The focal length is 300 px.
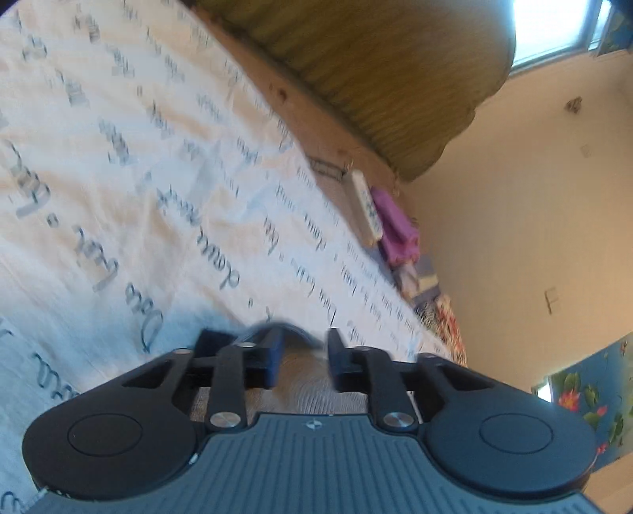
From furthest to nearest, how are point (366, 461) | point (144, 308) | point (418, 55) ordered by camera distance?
point (418, 55)
point (144, 308)
point (366, 461)

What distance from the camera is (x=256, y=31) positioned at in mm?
490

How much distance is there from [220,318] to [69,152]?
143 mm

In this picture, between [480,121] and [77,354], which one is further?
[480,121]

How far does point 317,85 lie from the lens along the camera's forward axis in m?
0.750

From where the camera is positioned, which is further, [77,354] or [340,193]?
[340,193]

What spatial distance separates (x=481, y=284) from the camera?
1.671 meters

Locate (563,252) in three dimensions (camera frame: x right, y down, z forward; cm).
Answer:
(165.8, -9.1, 141.1)

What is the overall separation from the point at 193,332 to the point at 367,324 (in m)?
0.248

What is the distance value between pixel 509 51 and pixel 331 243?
3.693 ft

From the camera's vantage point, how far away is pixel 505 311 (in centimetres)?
160.2

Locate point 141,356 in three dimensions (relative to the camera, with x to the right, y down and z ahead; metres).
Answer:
(-0.087, 0.046, 0.127)

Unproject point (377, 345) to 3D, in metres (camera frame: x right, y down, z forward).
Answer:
(0.086, 0.104, 0.370)

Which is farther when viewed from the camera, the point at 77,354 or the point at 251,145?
the point at 251,145

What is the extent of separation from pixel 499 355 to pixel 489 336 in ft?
0.523

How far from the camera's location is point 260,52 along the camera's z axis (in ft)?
1.832

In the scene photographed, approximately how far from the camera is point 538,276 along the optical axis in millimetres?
1501

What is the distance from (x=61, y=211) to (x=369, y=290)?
1.197 feet

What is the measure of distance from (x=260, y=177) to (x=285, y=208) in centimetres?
4.1

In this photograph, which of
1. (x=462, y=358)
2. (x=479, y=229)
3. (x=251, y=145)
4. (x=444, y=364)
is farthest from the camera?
(x=479, y=229)

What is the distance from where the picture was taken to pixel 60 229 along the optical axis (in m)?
0.105

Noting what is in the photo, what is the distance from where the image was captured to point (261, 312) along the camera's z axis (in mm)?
218

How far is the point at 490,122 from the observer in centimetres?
139.4
